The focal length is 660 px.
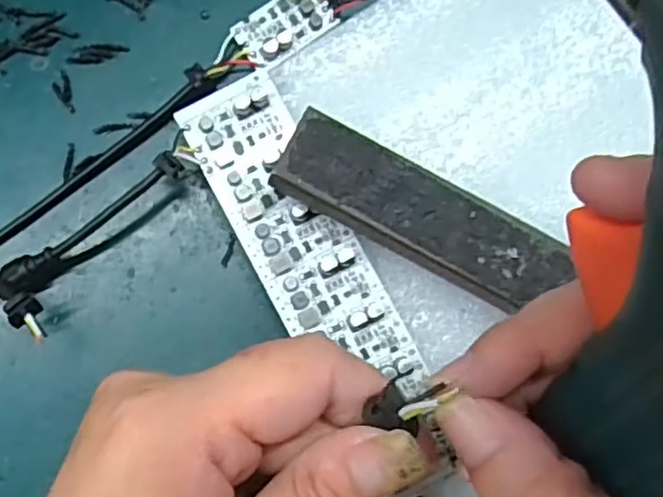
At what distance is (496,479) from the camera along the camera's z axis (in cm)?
14.2

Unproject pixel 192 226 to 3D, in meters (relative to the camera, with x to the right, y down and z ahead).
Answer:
(-0.059, -0.009, 0.273)

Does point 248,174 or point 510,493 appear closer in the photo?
point 510,493

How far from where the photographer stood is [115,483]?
128mm

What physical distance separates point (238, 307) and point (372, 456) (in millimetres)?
136

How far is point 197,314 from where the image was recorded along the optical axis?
0.268 meters

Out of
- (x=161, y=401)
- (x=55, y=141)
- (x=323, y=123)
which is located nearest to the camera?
(x=161, y=401)

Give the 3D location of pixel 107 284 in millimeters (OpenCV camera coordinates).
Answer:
(-94, 15, 265)

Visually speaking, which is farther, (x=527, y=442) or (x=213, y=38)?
(x=213, y=38)

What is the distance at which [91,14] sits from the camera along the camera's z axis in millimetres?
275

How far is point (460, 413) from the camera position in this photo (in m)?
0.149

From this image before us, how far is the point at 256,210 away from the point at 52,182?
8.8cm

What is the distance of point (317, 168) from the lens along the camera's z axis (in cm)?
24.0

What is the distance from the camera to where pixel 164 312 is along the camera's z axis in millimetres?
266

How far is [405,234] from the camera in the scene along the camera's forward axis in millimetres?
243

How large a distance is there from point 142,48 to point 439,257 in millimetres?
151

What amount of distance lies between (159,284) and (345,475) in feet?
0.486

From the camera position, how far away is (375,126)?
0.271 m

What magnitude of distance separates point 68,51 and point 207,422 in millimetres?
202

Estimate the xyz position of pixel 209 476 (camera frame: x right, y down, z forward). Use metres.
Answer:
(-0.026, 0.048, 0.134)

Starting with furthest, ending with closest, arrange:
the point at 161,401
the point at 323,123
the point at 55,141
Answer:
the point at 55,141, the point at 323,123, the point at 161,401

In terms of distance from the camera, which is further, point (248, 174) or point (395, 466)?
point (248, 174)

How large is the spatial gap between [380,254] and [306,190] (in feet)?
0.147
